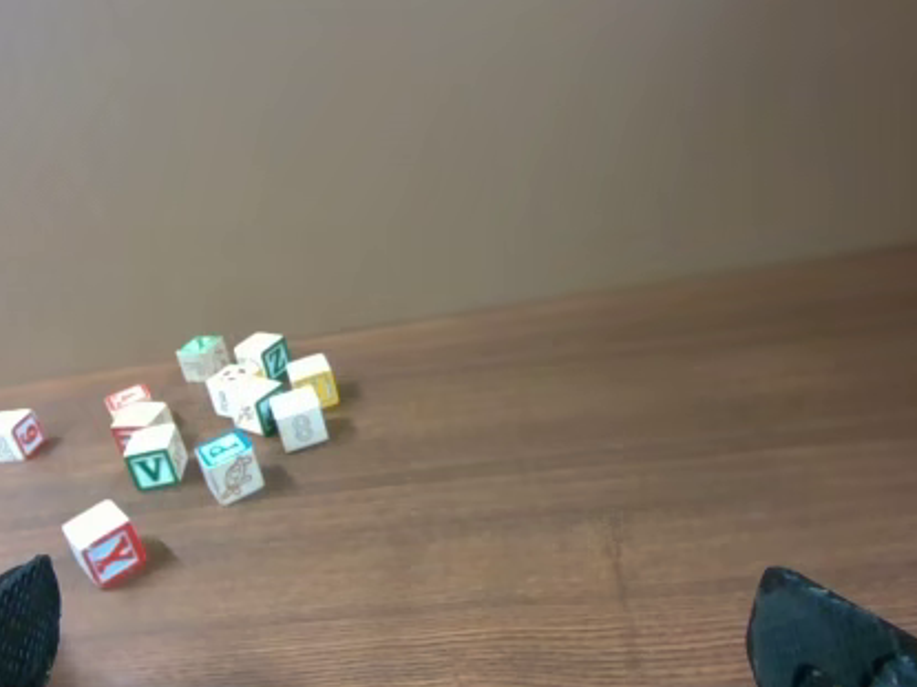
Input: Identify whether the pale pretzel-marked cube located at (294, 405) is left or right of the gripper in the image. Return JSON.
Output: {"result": "left"}
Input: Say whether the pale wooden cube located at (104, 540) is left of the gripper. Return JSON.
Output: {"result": true}
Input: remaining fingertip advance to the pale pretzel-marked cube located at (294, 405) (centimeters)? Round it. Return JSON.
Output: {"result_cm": 34}
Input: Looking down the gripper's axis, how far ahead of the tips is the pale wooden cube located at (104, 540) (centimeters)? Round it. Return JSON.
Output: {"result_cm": 23}
